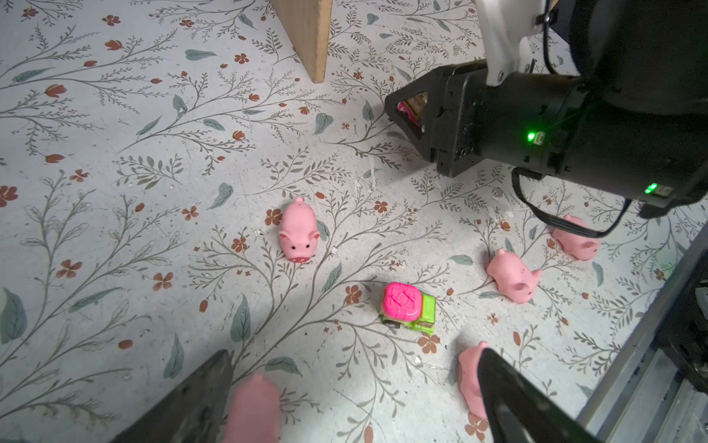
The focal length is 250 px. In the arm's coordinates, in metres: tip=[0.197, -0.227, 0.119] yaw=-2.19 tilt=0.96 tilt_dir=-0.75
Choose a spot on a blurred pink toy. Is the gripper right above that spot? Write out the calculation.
Blurred pink toy: at (253, 410)
Going straight down, the gripper lands at: (326, 363)
Error right in the picture ≈ -0.045 m
Error up in the picture ≈ -0.023 m
Picture right, in the arm's axes = (cos(yaw), sin(yaw)) = (cos(-2.19), sin(-2.19)) = (-0.580, -0.814)
Picture up, in the arm's axes = (-sin(yaw), cos(yaw)) = (0.814, -0.580)
Move = error right × picture right + error up × picture up = -0.045 × (-0.580, -0.814) + (-0.023) × (0.814, -0.580) = (0.007, 0.050) m
New position = tip + move = (0.197, -0.227) + (0.007, 0.050) = (0.204, -0.177) m
Length of the move = √(0.007² + 0.050²) = 0.050 m
Lined up (within 0.02 m)? 0.050 ≥ 0.02, so no
